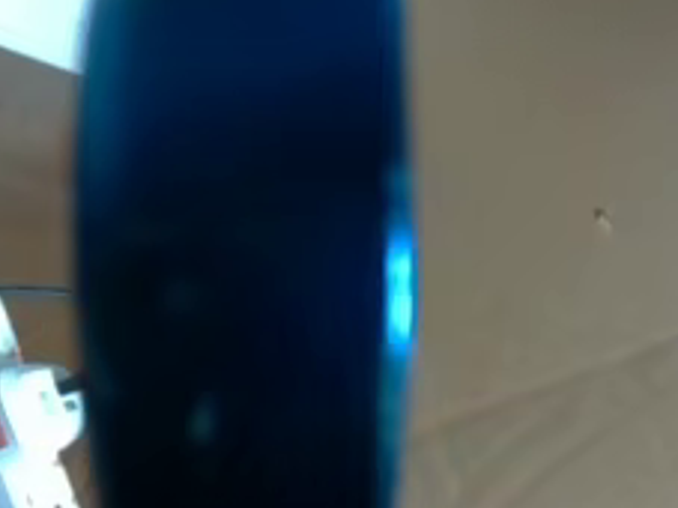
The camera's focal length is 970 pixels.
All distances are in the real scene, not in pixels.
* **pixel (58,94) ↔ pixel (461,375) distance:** 17 inches
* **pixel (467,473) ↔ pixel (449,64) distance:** 15 inches
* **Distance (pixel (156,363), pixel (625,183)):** 33 inches
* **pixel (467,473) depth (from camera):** 35 inches
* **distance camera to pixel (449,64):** 35 inches
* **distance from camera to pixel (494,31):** 35 inches
